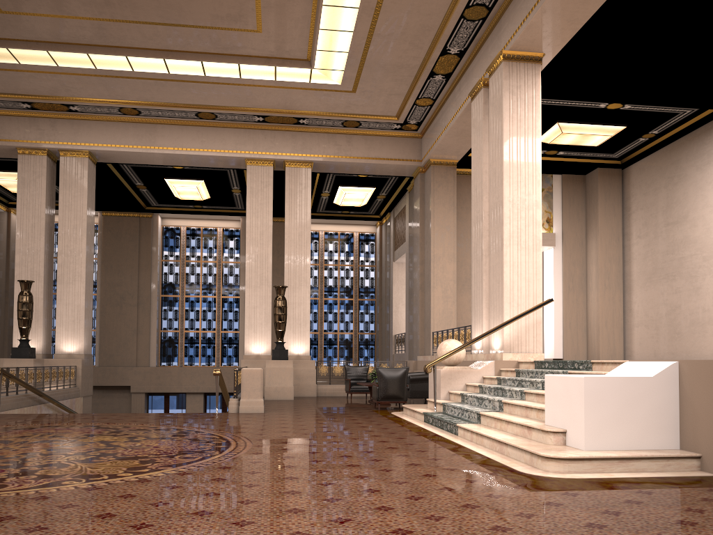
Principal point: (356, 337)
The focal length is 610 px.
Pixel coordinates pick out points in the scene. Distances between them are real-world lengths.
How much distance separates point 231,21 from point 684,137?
10.7 m

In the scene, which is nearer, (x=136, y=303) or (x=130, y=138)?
(x=130, y=138)

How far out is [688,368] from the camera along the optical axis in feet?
18.1

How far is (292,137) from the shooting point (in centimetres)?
1650

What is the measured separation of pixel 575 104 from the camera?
522 inches

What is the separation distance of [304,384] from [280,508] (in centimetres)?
1230

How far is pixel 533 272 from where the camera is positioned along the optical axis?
34.9ft

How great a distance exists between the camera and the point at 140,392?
22.1 m

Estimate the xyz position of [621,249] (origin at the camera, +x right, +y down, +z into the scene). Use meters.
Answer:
(7.36, -2.47, 17.03)

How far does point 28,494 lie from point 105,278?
19606 mm

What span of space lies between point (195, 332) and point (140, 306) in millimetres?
2182

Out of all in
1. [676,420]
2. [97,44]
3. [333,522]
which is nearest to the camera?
[333,522]

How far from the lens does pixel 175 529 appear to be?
3.41 metres

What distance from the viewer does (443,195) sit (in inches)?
646

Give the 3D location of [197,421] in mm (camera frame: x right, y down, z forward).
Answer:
(-2464, 1287, 9500)

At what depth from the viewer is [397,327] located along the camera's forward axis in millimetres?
21699

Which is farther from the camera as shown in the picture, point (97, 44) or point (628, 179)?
point (628, 179)

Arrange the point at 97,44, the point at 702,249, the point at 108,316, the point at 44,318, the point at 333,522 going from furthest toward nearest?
1. the point at 108,316
2. the point at 44,318
3. the point at 702,249
4. the point at 97,44
5. the point at 333,522

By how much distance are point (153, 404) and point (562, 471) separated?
19.7m

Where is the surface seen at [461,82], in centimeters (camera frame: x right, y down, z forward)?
(229, -554, 1331)

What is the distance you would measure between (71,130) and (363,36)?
8.33 metres

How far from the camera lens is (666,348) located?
15197 mm
